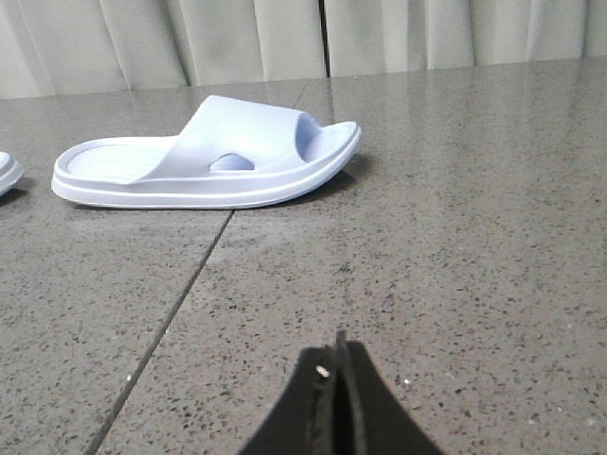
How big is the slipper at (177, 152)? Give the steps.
Physical size: about 23.0 cm
Endpoints: (66, 152), (354, 152)
Size in the image = 354 - 66 = 288 px
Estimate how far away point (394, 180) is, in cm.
38.7
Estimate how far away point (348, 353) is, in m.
0.108
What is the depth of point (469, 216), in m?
0.326
